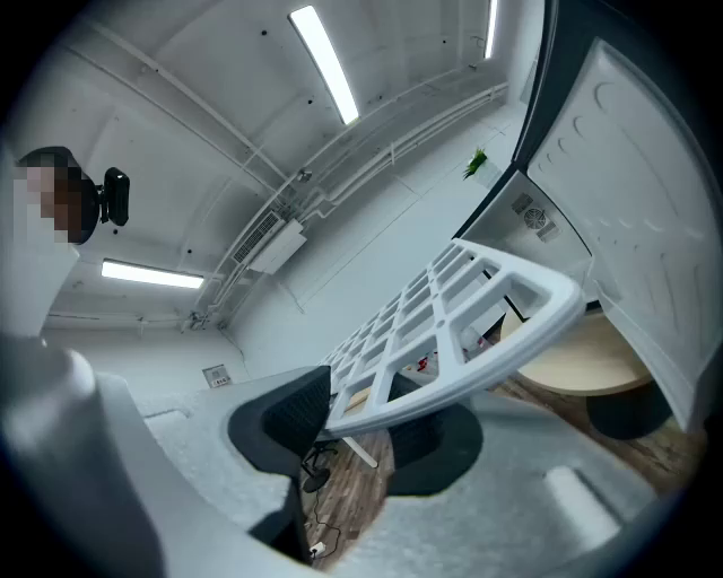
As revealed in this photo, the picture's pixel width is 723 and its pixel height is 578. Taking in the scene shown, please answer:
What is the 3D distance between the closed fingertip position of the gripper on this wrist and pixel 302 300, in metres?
2.824

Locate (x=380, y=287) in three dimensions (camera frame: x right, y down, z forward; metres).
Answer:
(0.306, 0.048, 2.460)

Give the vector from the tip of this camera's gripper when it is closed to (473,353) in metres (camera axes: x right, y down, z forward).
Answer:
(1.344, 0.763, 1.585)

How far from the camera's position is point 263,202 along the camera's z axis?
222.6 centimetres

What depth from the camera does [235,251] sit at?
2074 millimetres

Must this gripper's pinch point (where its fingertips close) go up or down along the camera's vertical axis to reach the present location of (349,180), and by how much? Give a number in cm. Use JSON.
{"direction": "up", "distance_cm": 146.4}

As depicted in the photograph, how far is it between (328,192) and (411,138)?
1549 millimetres

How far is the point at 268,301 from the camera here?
293.9cm

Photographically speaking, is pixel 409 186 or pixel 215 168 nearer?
pixel 215 168

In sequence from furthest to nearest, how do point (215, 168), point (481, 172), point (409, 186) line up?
point (409, 186), point (215, 168), point (481, 172)

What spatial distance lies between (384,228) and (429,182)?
108.8cm

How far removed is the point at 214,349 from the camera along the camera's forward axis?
2.593m

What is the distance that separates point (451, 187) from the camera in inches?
90.39

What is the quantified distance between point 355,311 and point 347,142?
2630mm

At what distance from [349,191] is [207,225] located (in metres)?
2.070

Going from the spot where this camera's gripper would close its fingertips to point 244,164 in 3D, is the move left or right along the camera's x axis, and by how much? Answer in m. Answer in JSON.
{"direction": "left", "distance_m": 1.170}

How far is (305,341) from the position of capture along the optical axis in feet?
8.824

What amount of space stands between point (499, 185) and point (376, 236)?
2237 mm

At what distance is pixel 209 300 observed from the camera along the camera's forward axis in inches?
101.98

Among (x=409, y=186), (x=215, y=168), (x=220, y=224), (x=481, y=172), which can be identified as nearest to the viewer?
(x=481, y=172)

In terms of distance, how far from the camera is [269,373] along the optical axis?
283.8 centimetres

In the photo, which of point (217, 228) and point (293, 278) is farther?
point (293, 278)

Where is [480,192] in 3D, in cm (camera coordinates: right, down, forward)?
(191.4, -144.2, 216.8)

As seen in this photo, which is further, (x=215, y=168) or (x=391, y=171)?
(x=391, y=171)

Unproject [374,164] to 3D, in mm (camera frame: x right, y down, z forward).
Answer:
(219, -1694, 2123)

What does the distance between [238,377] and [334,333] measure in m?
2.285

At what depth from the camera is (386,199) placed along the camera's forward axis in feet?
8.340
